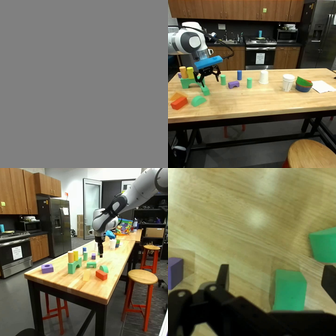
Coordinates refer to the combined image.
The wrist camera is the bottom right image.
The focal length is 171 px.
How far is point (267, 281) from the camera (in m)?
0.262
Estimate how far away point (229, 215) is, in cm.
24.2
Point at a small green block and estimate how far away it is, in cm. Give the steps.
Pixel: (290, 291)
Edge pixels: (275, 289), (306, 292)
Size in the image = sqrt((306 - 275)^2 + (292 - 289)^2) = 31 px
True size ≈ 3.8 cm
Depth = focal length * true size / size in the image = 171 * 3.8 / 31 = 21.0 cm
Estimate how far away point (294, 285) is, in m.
0.217
